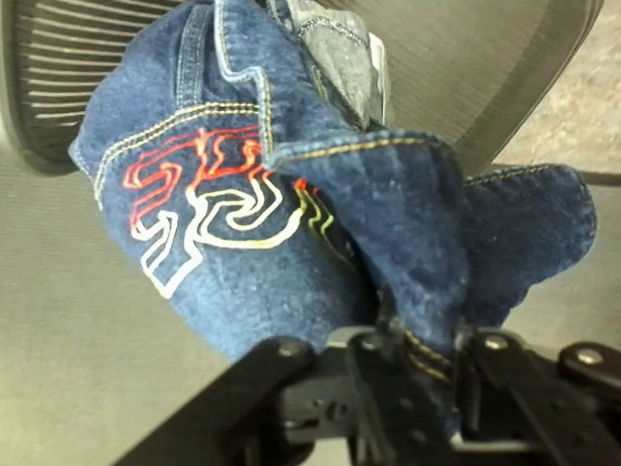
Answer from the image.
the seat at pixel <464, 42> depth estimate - 89.8 centimetres
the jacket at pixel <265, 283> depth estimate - 15.9 centimetres
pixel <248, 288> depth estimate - 16.0 centimetres
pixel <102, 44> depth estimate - 51.8 centimetres
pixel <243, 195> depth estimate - 16.9 centimetres
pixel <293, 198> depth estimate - 16.6 centimetres
